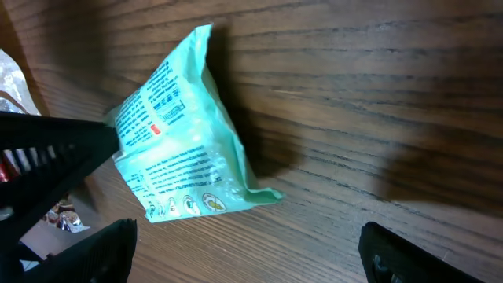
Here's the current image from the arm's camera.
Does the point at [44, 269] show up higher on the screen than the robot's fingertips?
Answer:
no
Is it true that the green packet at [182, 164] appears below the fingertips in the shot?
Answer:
no
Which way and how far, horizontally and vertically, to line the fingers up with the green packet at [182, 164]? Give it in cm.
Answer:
left 3.4, up 0.7
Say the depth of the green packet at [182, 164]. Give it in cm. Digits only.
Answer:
12.8
